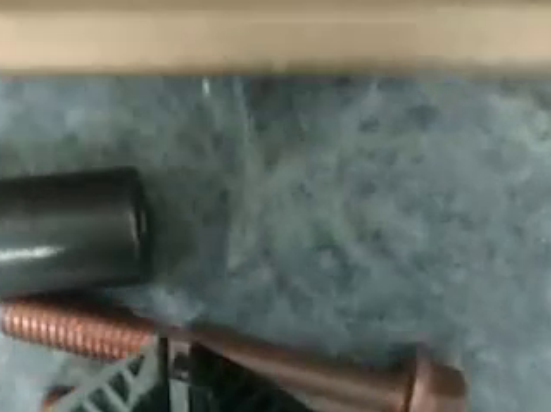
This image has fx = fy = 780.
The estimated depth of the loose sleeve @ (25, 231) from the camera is 5 inches.
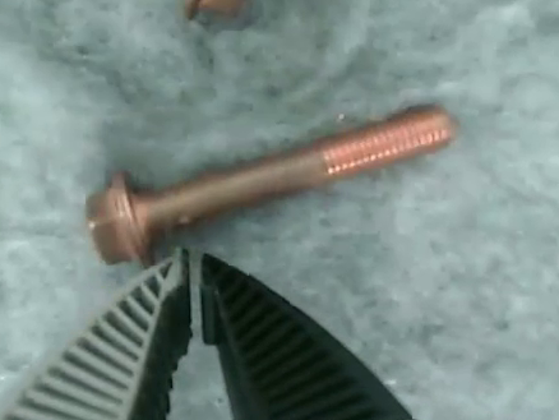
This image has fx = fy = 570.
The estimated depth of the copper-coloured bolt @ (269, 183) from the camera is 5 inches.
